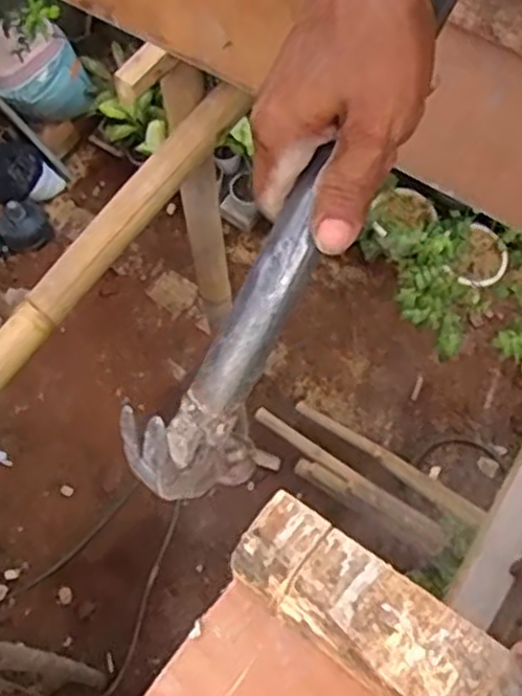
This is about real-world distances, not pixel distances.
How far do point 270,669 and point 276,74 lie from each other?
34.8 centimetres

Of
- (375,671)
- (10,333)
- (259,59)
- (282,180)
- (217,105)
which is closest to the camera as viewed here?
(282,180)

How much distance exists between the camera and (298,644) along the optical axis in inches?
19.31

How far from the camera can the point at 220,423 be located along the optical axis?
1.158 feet

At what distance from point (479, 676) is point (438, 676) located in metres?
0.021

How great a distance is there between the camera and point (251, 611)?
1.658 feet

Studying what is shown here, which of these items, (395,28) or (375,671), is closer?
(395,28)

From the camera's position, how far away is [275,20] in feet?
2.916

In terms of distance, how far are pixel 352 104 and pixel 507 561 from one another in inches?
21.52

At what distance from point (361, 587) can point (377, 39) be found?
0.306m

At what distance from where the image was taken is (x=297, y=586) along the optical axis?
470 mm

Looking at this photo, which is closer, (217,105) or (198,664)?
(198,664)

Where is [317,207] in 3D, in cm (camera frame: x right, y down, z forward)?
(2.4, -5.9, 32.7)

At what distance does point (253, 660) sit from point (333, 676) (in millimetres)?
48

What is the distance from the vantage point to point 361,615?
0.455m

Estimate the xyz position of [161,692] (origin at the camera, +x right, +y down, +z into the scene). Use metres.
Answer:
(-0.061, 0.207, 0.488)

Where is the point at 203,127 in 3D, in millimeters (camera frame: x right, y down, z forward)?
(-90, -346, 1204)

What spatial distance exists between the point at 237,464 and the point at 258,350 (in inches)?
2.78

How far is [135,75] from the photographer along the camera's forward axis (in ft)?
3.445

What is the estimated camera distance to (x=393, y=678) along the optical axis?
43.6cm

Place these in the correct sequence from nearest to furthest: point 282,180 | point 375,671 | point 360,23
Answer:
point 360,23 → point 282,180 → point 375,671

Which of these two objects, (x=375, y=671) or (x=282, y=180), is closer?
(x=282, y=180)

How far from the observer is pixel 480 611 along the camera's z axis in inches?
27.92
